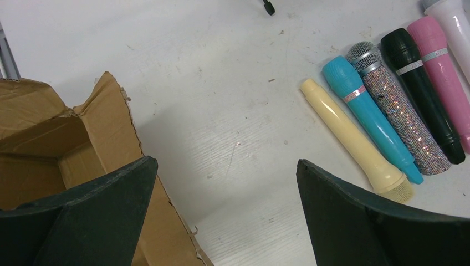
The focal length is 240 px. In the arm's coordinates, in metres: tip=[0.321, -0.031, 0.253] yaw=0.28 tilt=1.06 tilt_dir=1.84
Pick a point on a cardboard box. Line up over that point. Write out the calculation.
Cardboard box: pixel (66, 144)
Spot straight below the gripper: (230, 172)
Offset right in the picture ≈ -0.244 m
Offset up in the picture ≈ 0.038 m
Picture right, in the arm's axes = (cos(yaw), sin(yaw)) = (cos(0.28), sin(0.28)) = (0.961, 0.276)
Picture up, in the arm's axes = (-sin(yaw), cos(yaw)) = (-0.276, 0.961)
Move = offset right · picture right + offset up · picture up = -0.244 · (0.961, 0.276) + 0.038 · (-0.276, 0.961) = (-0.245, -0.031) m
New position = tip + move = (0.321, -0.031) + (-0.245, -0.031) = (0.076, -0.062) m
Length of the move = √((-0.245)² + (-0.031)²) = 0.247 m
Lined up to begin with (within 0.02 m)? 0.247 ≥ 0.02, so no
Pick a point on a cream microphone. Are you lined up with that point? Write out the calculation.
Cream microphone: pixel (392, 187)
Spot straight below the gripper: (230, 172)
Offset right in the picture ≈ 0.234 m
Offset up in the picture ≈ -0.022 m
Picture right, in the arm's axes = (cos(yaw), sin(yaw)) = (cos(0.28), sin(0.28)) = (0.961, 0.276)
Picture up, in the arm's axes = (-sin(yaw), cos(yaw)) = (-0.276, 0.961)
Move = offset right · picture right + offset up · picture up = 0.234 · (0.961, 0.276) + (-0.022) · (-0.276, 0.961) = (0.231, 0.043) m
New position = tip + move = (0.321, -0.031) + (0.231, 0.043) = (0.552, 0.012) m
Length of the move = √(0.231² + 0.043²) = 0.235 m
Lined up (within 0.02 m)? 0.235 ≥ 0.02, so no
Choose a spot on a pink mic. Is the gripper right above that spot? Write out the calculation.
Pink mic: pixel (425, 30)
Spot straight below the gripper: (230, 172)
Offset right in the picture ≈ 0.316 m
Offset up in the picture ≈ 0.228 m
Picture right, in the arm's axes = (cos(yaw), sin(yaw)) = (cos(0.28), sin(0.28)) = (0.961, 0.276)
Picture up, in the arm's axes = (-sin(yaw), cos(yaw)) = (-0.276, 0.961)
Move = offset right · picture right + offset up · picture up = 0.316 · (0.961, 0.276) + 0.228 · (-0.276, 0.961) = (0.241, 0.306) m
New position = tip + move = (0.321, -0.031) + (0.241, 0.306) = (0.562, 0.275) m
Length of the move = √(0.241² + 0.306²) = 0.390 m
Lined up (within 0.02 m)? 0.390 ≥ 0.02, so no
